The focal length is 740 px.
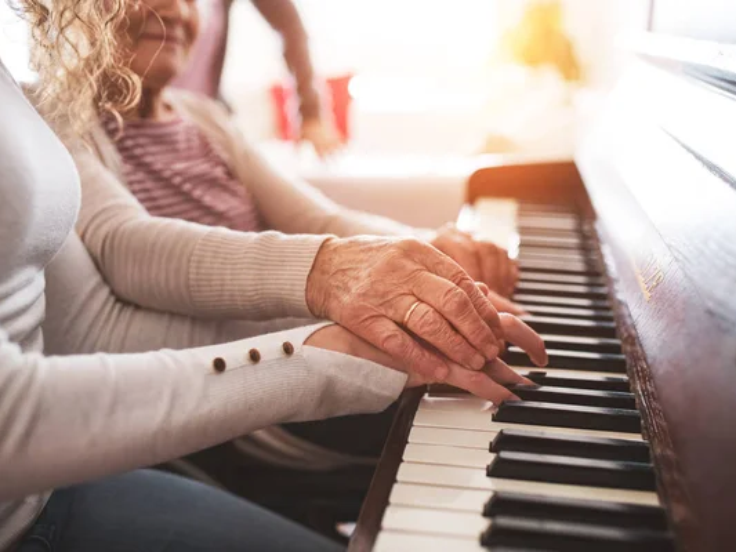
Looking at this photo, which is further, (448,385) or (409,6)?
(409,6)

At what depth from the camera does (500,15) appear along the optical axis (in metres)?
2.97

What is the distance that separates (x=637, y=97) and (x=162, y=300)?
0.77 metres

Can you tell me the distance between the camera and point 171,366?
61 centimetres

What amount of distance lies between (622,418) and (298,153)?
1954 millimetres

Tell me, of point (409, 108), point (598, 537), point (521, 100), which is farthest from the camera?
point (409, 108)

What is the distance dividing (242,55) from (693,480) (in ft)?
10.4

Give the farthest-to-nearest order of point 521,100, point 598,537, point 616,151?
1. point 521,100
2. point 616,151
3. point 598,537

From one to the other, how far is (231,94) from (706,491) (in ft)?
9.86

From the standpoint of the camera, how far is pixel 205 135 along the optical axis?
1.31m

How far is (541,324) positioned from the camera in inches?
35.1

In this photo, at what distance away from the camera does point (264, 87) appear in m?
3.20

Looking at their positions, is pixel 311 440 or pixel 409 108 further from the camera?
pixel 409 108

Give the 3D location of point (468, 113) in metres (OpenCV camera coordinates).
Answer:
(0.42, -0.68, 3.10)

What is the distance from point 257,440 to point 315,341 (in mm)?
531

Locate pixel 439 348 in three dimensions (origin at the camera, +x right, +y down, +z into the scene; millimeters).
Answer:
(66, 67, 679)

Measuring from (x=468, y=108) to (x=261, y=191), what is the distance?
1.94 metres

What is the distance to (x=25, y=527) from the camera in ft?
2.31

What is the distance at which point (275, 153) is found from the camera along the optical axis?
251 cm

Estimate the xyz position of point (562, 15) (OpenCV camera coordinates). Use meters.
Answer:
(0.65, -0.87, 2.47)

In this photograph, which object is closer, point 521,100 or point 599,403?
point 599,403

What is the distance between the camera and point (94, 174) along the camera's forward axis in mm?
1008

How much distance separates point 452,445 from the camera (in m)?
0.64
